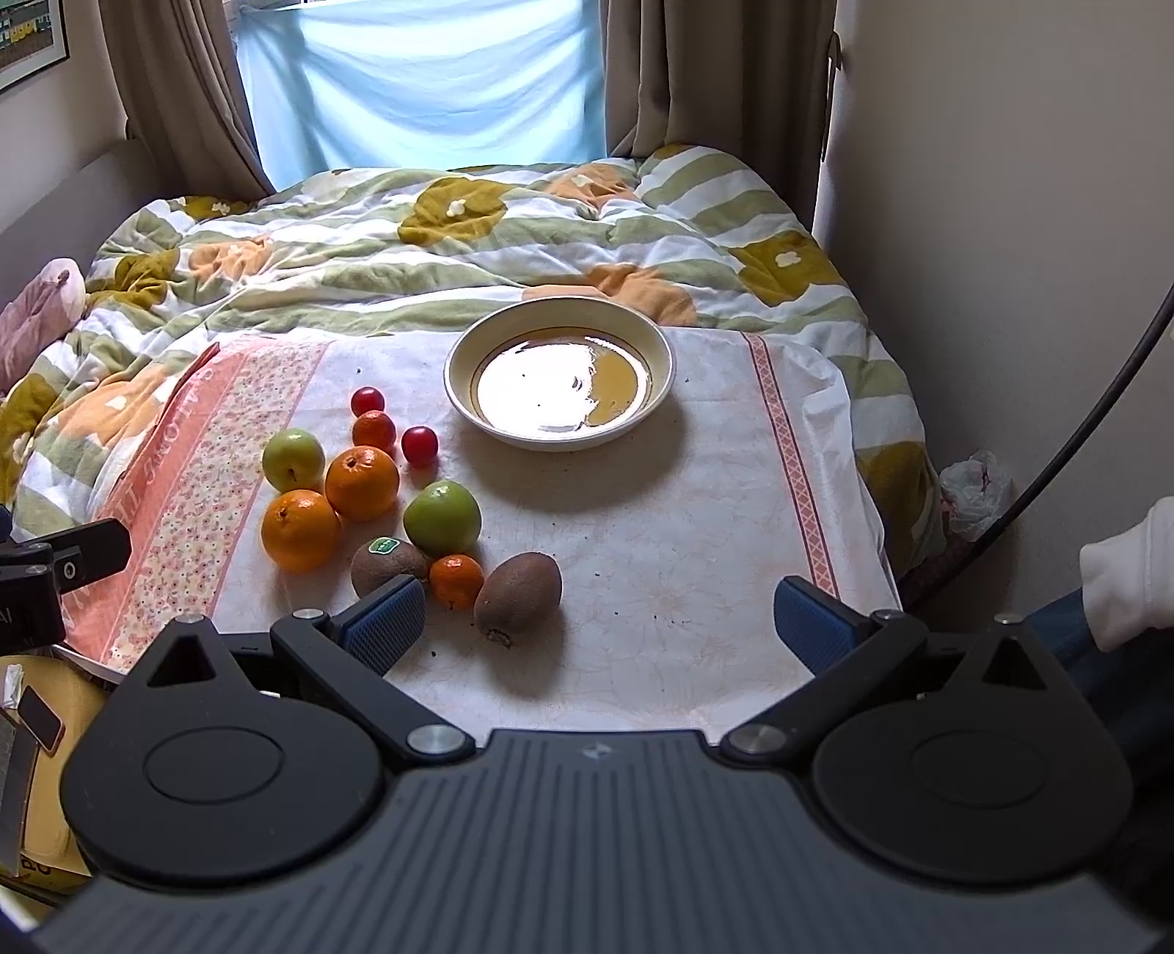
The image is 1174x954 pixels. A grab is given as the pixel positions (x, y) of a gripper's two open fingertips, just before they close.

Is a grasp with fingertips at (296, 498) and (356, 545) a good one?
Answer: Yes

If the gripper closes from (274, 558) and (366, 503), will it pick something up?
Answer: No

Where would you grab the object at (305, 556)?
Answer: [[323, 487], [354, 542]]

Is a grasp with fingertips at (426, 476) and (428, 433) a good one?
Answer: Yes

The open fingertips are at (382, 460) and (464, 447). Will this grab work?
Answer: No

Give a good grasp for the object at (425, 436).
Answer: [[395, 454], [451, 452]]

